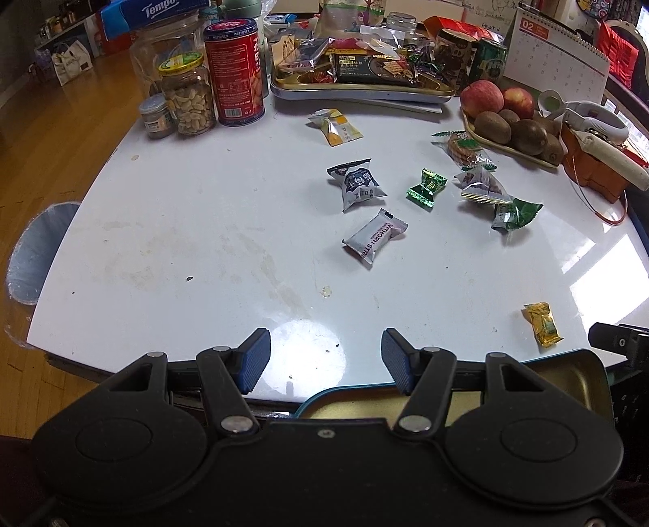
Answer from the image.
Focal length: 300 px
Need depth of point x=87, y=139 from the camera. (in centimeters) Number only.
95.1

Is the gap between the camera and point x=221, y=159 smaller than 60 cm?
Yep

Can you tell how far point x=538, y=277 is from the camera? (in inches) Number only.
11.6

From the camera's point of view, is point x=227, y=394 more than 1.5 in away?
Yep

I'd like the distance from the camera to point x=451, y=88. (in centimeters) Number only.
41.3

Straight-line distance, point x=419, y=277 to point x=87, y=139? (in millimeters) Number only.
1466

